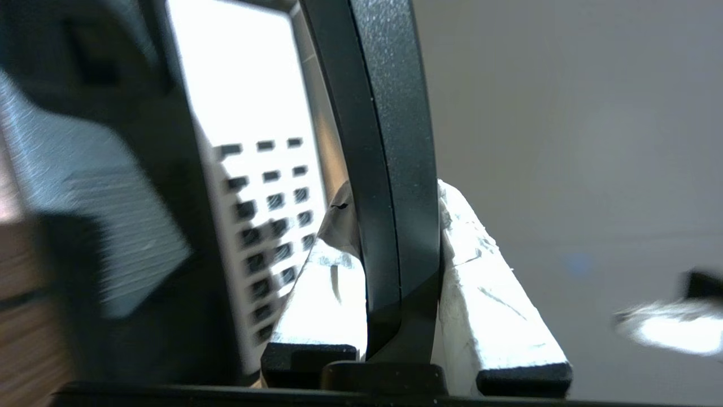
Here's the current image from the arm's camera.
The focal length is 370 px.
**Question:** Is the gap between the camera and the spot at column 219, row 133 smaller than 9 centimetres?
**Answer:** no

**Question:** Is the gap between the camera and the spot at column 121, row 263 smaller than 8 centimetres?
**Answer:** no

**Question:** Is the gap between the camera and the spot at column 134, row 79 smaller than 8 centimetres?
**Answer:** no

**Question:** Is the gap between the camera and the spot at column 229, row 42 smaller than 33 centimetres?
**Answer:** yes

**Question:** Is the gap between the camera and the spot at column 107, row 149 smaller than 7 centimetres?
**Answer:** no

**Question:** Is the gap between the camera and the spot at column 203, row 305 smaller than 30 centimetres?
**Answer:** yes

